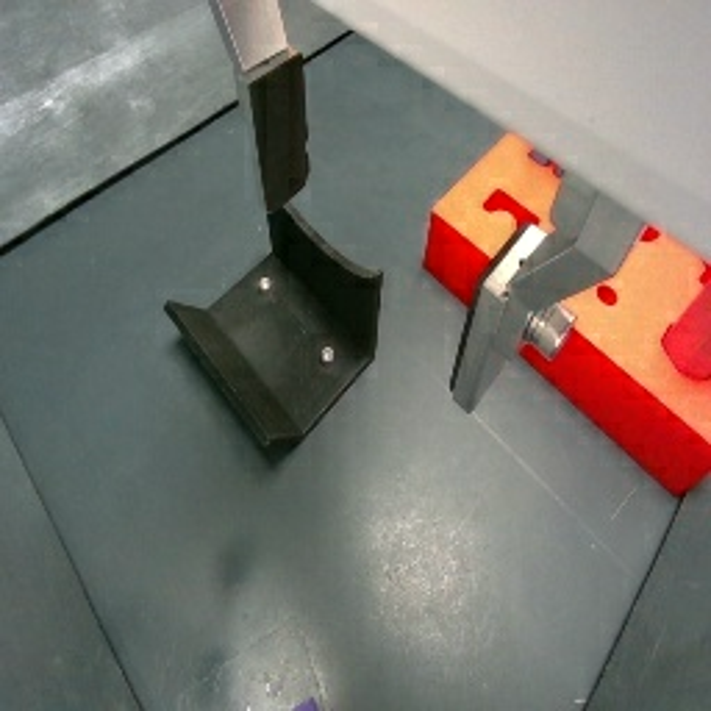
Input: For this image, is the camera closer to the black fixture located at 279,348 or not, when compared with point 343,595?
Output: Nope.
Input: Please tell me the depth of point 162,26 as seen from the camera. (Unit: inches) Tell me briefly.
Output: 17.4 inches from the camera.
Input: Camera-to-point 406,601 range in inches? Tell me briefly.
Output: About 10.5 inches from the camera.
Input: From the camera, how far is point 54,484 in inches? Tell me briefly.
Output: 11.7 inches from the camera.
